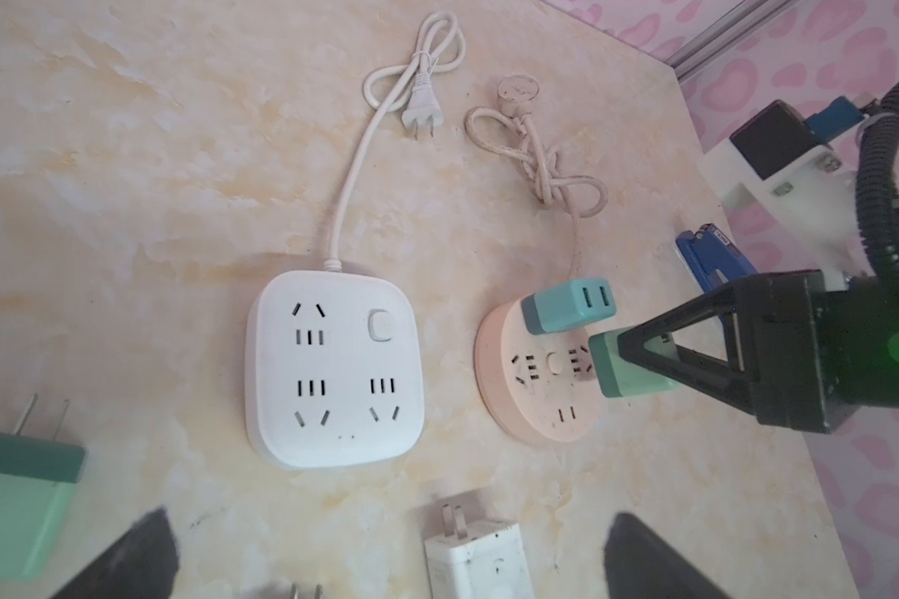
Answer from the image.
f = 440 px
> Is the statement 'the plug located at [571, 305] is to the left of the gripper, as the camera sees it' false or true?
False.
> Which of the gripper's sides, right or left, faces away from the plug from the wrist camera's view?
Left.
